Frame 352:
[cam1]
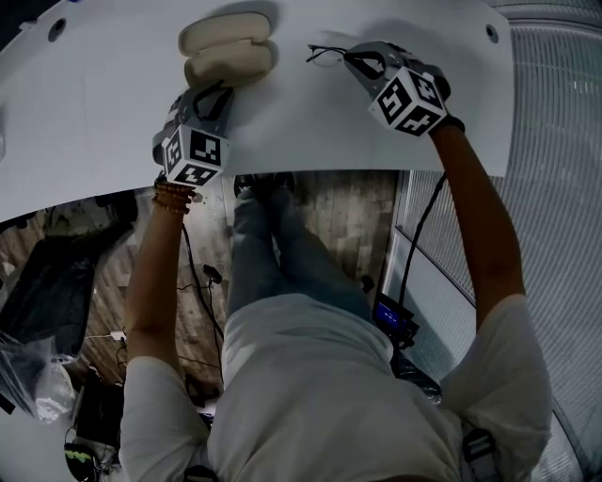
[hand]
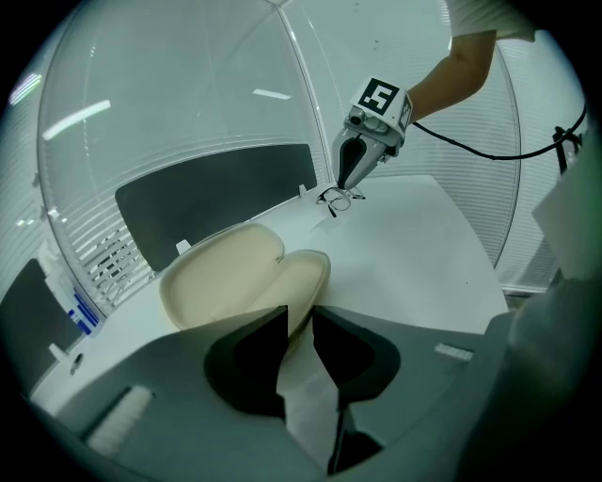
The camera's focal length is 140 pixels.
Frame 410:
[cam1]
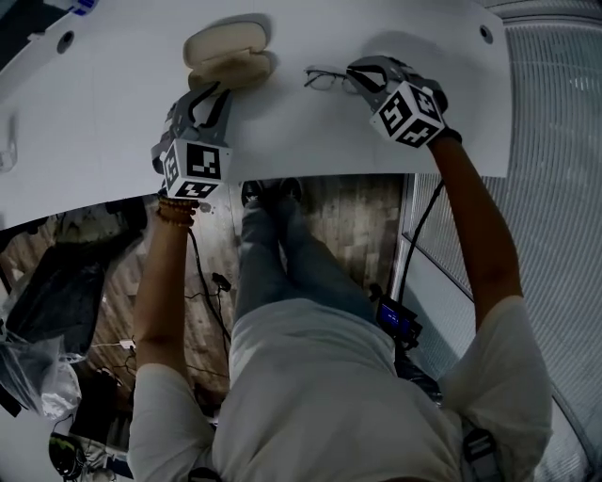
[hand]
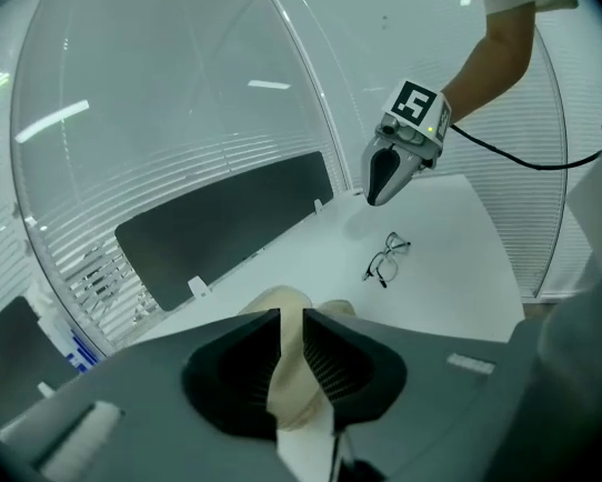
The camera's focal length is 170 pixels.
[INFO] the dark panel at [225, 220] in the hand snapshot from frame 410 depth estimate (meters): 0.447
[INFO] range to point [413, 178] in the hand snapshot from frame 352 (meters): 0.567
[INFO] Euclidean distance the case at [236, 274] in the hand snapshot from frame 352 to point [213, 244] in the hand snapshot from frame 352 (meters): 0.046
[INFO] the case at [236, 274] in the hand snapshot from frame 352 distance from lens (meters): 0.159
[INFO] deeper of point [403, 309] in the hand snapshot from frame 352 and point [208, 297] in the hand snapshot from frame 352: point [208, 297] in the hand snapshot from frame 352
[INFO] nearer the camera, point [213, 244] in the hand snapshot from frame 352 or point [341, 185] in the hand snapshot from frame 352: point [213, 244] in the hand snapshot from frame 352
